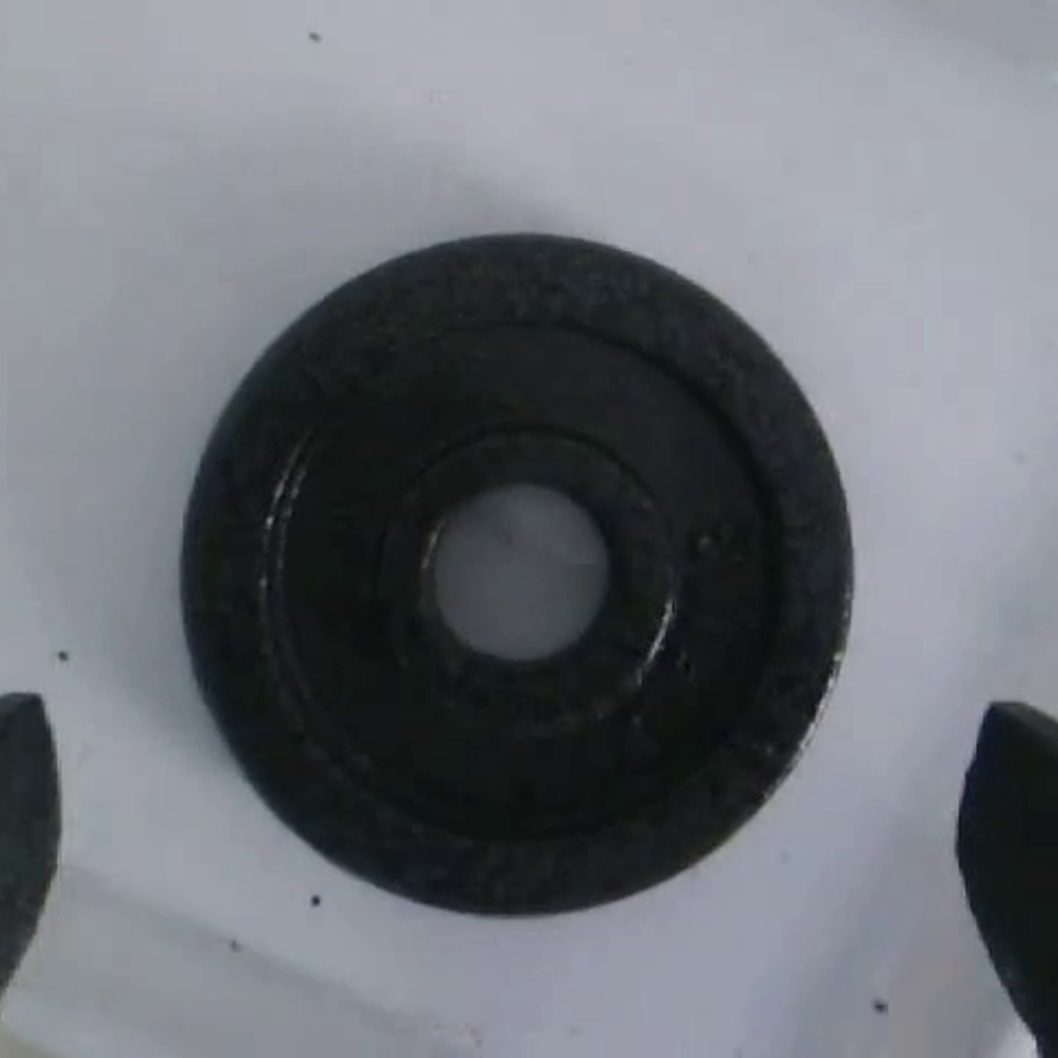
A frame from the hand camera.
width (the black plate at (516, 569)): 3.6 in
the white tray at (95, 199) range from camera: 6.2 in
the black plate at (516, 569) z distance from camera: 6.3 in
